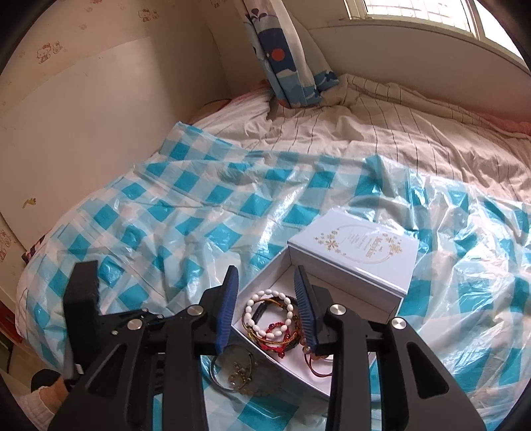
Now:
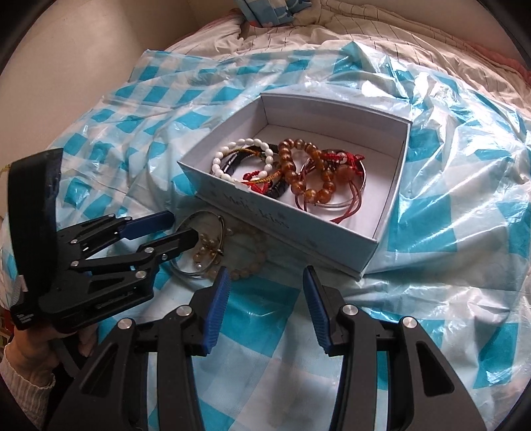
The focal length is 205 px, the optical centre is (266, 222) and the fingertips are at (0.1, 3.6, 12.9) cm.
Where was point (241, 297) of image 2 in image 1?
[261, 407]
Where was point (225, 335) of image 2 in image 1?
[248, 425]
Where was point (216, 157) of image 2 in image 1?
[248, 305]
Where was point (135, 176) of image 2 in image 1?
[173, 290]
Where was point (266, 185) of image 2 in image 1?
[285, 346]
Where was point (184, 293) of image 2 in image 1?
[220, 397]
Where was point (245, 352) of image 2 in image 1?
out of view
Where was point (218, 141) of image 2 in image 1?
[251, 290]
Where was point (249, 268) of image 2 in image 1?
[268, 391]
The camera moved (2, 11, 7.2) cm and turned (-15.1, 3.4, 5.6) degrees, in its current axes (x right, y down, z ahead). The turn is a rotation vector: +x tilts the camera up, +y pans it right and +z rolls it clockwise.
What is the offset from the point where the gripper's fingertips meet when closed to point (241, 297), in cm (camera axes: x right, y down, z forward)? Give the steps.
Same point in image 1: (261, 407)
Lens distortion: too large to triangulate
Depth: about 14.5 cm
Right of the camera: about -1.9 cm
Down from the camera: about 5.7 cm
Offset = (right, down, depth) - fingertips = (-1.9, 5.7, 14.5) - (0.1, 3.6, 12.9) = (-2.0, 2.1, 1.6) cm
If I closed now, would that point be between the fingertips? no
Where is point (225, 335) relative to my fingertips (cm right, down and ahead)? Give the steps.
Same point in image 1: (248, 425)
Lens distortion: too large to triangulate
Depth: about 13.0 cm
Right of the camera: about -3.0 cm
Down from the camera: about 8.2 cm
Offset = (right, down, depth) - fingertips = (-3.0, 8.2, 13.0) - (0.1, 3.6, 12.9) = (-3.1, 4.6, 0.1) cm
If I closed now, would that point be between the fingertips? no
